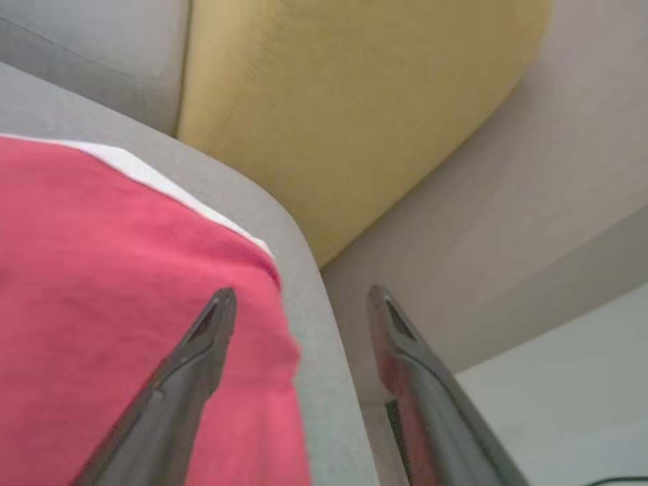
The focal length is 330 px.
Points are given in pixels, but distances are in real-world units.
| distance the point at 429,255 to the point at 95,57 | 47.0 centimetres |
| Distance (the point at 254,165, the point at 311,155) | 6.8 centimetres |
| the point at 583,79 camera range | 41.2 centimetres |
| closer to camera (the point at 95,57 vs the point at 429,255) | the point at 95,57 |
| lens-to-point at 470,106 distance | 41.6 centimetres |
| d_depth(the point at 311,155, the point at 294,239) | 7.1 centimetres |
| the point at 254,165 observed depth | 39.7 centimetres |
